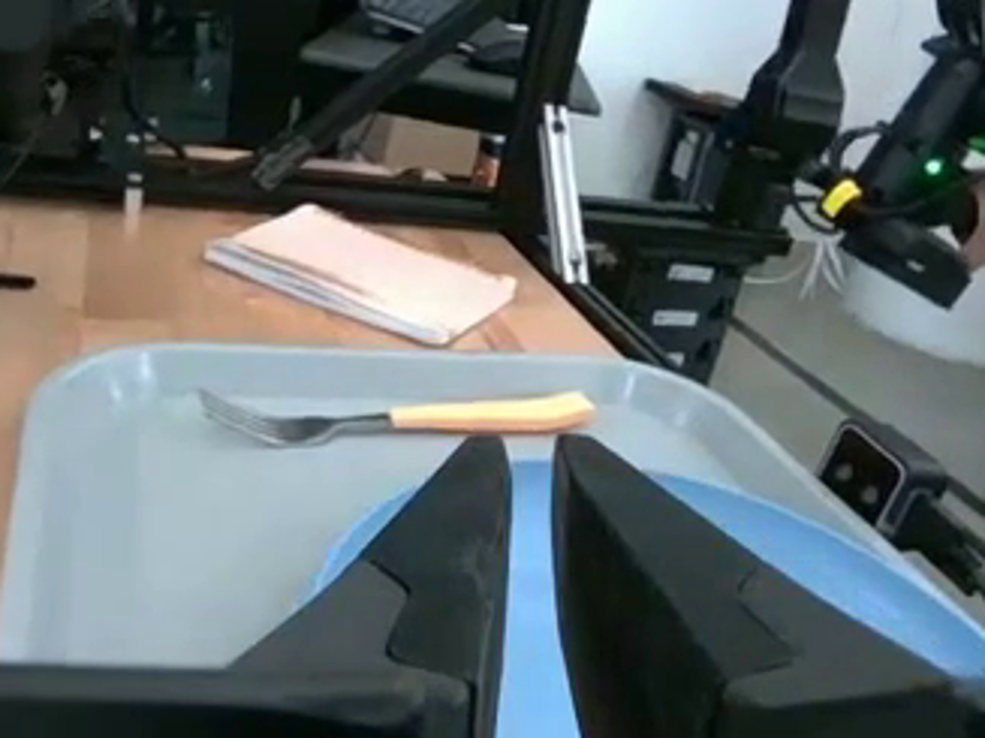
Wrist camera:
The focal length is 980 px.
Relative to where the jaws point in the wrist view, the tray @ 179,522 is 17 cm down.
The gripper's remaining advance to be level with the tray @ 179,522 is 25 cm.
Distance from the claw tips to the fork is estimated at 43 cm.
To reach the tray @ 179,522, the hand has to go left.
